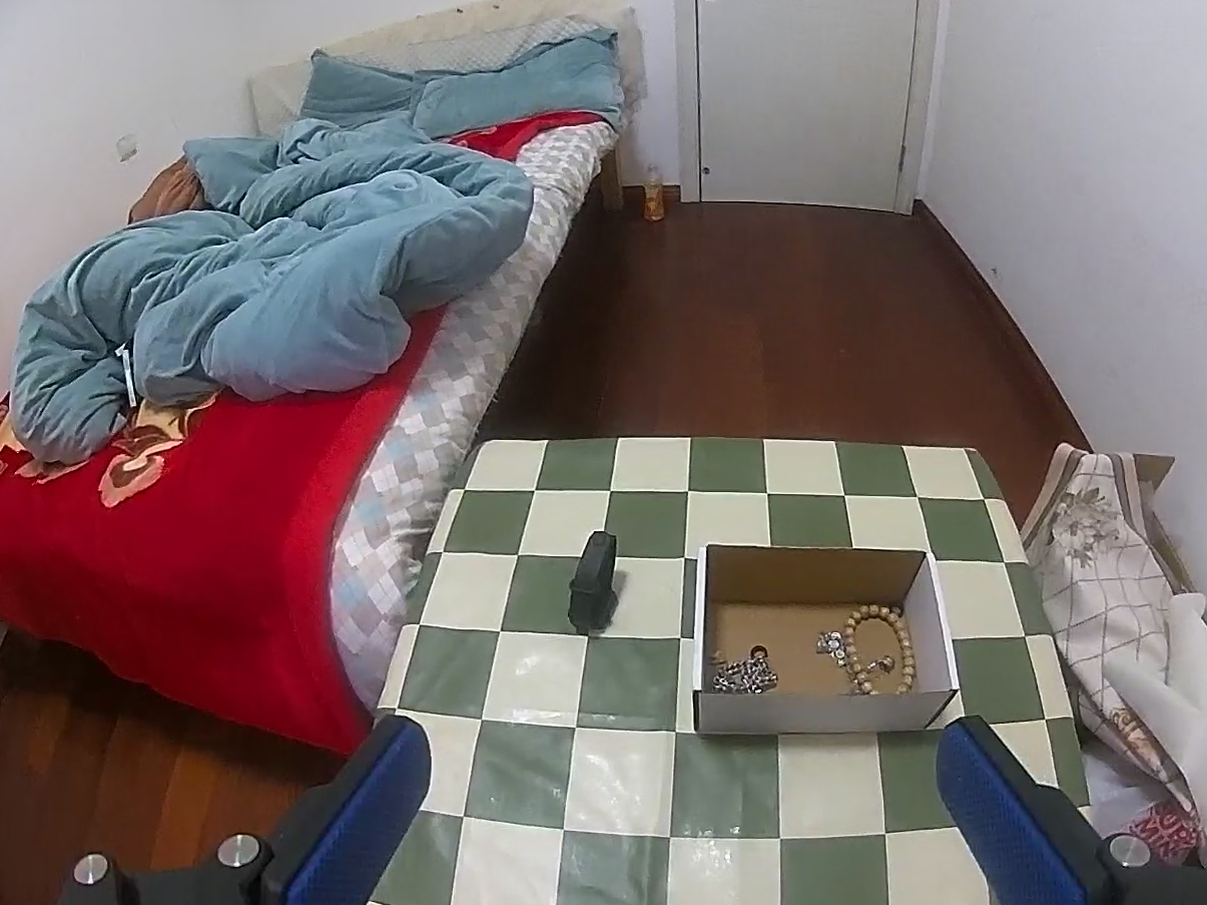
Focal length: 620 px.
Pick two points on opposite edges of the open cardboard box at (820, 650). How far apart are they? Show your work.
True span ≈ 14.0 cm
Edges: (820, 548), (820, 735)
Span in pixels = 735 − 548 = 187 px
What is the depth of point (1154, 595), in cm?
78.2
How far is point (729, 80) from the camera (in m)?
1.775
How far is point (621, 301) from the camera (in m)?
1.689
